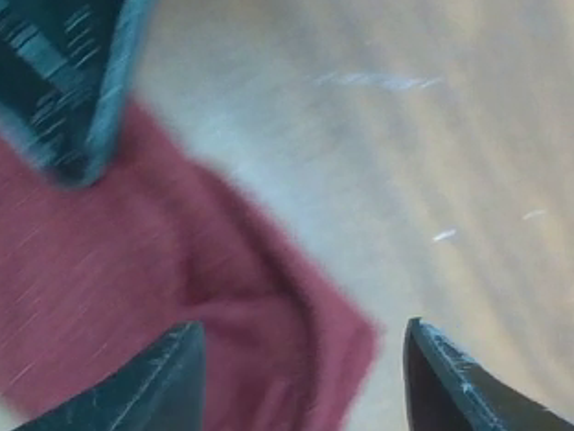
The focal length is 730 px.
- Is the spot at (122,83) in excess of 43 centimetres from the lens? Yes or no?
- No
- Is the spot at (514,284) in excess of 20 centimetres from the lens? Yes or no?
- Yes
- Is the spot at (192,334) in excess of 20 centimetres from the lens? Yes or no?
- No
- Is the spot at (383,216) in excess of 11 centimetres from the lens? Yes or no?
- Yes
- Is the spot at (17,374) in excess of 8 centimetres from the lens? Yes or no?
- Yes
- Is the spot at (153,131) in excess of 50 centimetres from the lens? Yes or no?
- No
